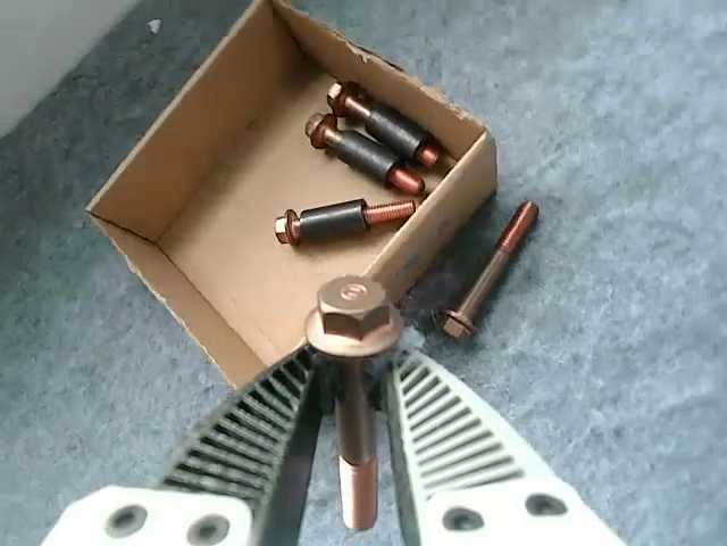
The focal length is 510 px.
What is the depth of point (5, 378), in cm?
33.1
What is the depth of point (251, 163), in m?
0.306
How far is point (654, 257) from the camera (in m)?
0.227
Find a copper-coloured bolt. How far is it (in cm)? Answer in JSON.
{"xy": [354, 324], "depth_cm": 11.1}
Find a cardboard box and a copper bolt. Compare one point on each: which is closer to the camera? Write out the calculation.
Cardboard box: at (190, 205), depth ≈ 31.2 cm
Copper bolt: at (460, 317), depth ≈ 23.2 cm
Depths: 23.2 < 31.2
Answer: copper bolt
